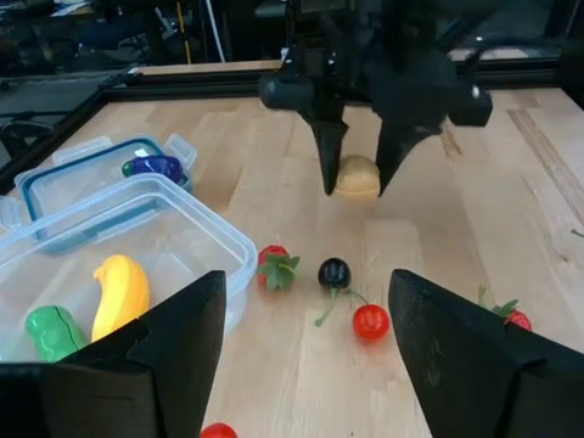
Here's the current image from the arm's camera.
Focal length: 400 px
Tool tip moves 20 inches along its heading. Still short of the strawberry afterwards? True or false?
False

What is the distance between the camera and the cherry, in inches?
10.5 inches

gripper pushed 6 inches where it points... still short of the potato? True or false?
True

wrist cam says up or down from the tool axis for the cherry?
Down

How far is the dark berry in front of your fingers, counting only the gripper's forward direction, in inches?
7.0 inches

